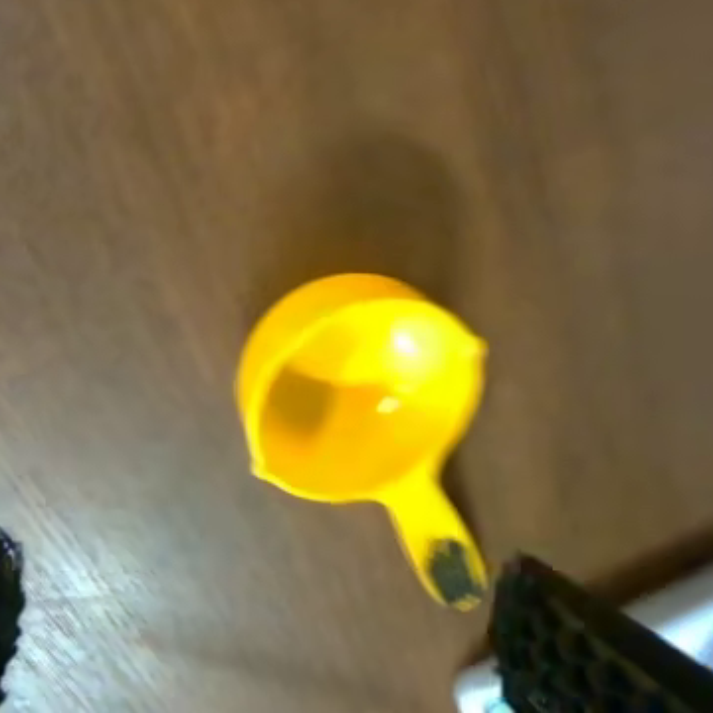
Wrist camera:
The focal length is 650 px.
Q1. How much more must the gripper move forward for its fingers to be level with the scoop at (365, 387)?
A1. 0.106 m

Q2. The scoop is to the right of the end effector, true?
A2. yes

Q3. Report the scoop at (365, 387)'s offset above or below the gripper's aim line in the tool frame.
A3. down 0.025 m

